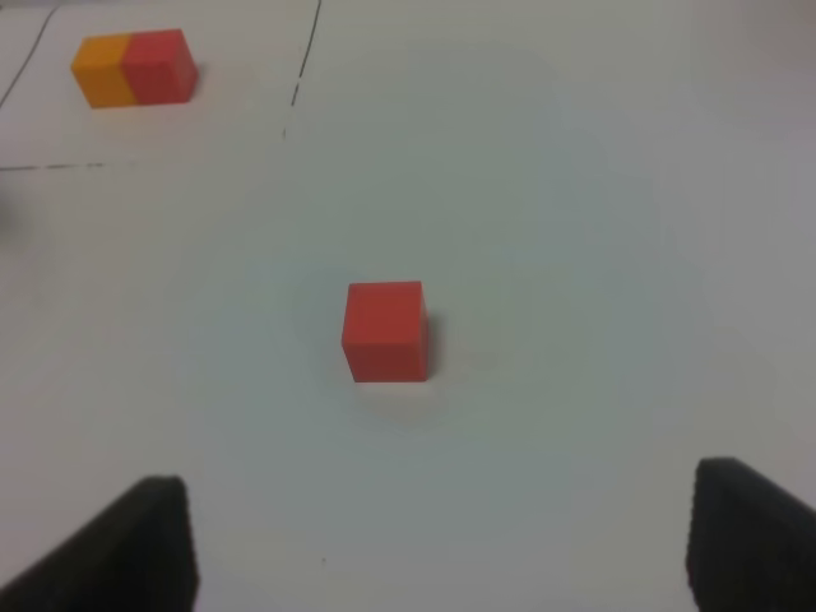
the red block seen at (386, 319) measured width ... 4 centimeters
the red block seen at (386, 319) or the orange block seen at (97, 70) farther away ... the orange block
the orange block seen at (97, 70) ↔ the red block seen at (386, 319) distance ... 35 centimeters
